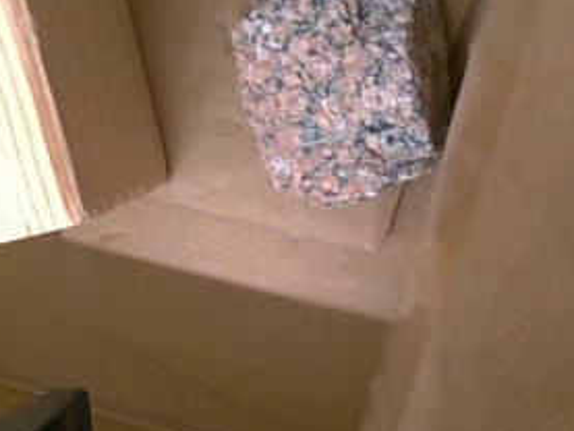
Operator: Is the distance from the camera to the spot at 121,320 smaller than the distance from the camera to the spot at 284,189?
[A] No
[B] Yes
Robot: A
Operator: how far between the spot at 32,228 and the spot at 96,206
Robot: 13 millimetres
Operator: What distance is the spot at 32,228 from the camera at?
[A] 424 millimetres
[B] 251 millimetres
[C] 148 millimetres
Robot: C
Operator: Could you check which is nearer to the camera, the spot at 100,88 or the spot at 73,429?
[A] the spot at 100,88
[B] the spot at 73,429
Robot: B
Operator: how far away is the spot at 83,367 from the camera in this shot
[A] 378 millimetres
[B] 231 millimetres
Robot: B
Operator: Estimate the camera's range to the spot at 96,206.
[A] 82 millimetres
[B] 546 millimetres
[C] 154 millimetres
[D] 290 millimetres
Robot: C
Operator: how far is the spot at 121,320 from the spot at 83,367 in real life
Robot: 21 millimetres
